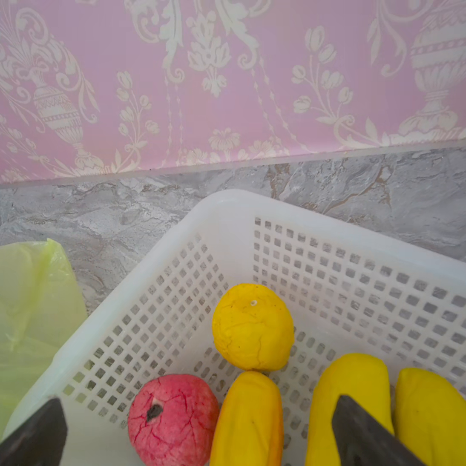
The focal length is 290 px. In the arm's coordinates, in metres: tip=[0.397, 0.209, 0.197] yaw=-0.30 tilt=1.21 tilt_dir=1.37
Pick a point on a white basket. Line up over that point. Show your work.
White basket: at (377, 297)
Going straight down, the gripper lands at: (247, 465)
Error right in the image ≈ 0.119 m
Error up in the image ≈ 0.102 m
Image right, in the arm's axes = (cos(yaw), sin(yaw)) = (cos(-0.30), sin(-0.30)) = (0.955, -0.296)
Image up, in the arm's axes = (-sin(yaw), cos(yaw)) = (0.296, 0.955)
Move = error right × image right + error up × image up = 0.119 × (0.955, -0.296) + 0.102 × (0.296, 0.955) = (0.144, 0.062) m
New position = tip + move = (0.397, 0.209) + (0.144, 0.062) = (0.541, 0.271) m
Length of the move = √(0.144² + 0.062²) = 0.157 m
Already lined up (within 0.02 m)? 0.157 ≥ 0.02, so no
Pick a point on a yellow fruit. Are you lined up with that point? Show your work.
Yellow fruit: at (252, 323)
Going straight down, the gripper lands at: (247, 465)
Error right in the image ≈ 0.018 m
Error up in the image ≈ 0.085 m
Image right, in the arm's axes = (cos(yaw), sin(yaw)) = (cos(-0.30), sin(-0.30)) = (0.955, -0.296)
Image up, in the arm's axes = (-sin(yaw), cos(yaw)) = (0.296, 0.955)
Move = error right × image right + error up × image up = 0.018 × (0.955, -0.296) + 0.085 × (0.296, 0.955) = (0.042, 0.076) m
New position = tip + move = (0.397, 0.209) + (0.042, 0.076) = (0.439, 0.285) m
Length of the move = √(0.042² + 0.076²) = 0.087 m
Lined up (within 0.02 m)? 0.087 ≥ 0.02, so no
